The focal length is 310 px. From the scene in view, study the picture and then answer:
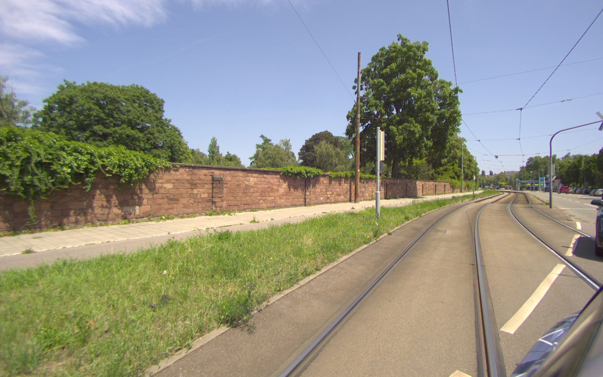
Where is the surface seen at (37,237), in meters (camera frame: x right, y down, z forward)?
(-6.47, 1.15, 7.61)

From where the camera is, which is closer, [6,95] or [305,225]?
[305,225]

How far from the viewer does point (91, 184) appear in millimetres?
9392

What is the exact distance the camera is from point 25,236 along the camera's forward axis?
780cm

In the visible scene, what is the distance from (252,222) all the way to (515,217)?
12.2 m

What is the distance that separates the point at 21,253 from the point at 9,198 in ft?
8.37

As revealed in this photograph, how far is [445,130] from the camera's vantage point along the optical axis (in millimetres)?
32322

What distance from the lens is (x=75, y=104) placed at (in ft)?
138

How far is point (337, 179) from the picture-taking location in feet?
72.2

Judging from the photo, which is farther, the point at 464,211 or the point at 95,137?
the point at 95,137

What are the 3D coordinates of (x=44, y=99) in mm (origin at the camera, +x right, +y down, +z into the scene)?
(-37536, -12450, 45090)

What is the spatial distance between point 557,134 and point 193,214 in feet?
79.5

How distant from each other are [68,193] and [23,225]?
1.24m

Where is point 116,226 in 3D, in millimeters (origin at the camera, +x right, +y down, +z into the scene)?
(-5645, 1133, 9495)

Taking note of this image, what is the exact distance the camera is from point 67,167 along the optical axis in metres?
8.31

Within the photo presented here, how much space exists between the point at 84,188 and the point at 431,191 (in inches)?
1684

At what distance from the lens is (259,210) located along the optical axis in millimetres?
15246

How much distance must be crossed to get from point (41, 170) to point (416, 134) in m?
26.3

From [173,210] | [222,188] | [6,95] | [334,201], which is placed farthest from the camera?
[6,95]

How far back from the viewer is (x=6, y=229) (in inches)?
304

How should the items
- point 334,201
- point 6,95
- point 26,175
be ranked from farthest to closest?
point 6,95 → point 334,201 → point 26,175

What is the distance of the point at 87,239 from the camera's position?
7643 millimetres

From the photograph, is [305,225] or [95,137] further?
[95,137]
